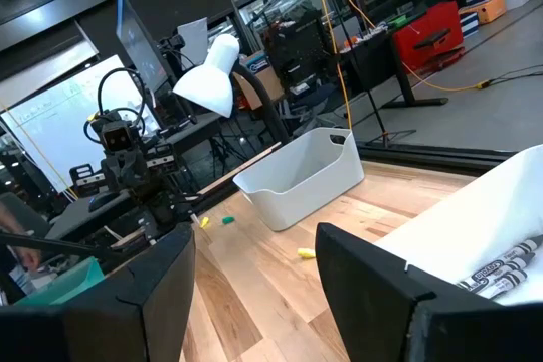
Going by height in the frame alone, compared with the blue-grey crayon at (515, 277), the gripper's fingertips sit higher.
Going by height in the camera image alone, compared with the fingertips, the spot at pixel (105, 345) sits lower.
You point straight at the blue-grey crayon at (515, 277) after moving 8.3 in to the right and 4.1 in down.
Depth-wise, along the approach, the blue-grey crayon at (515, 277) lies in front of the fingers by 4.5 in.
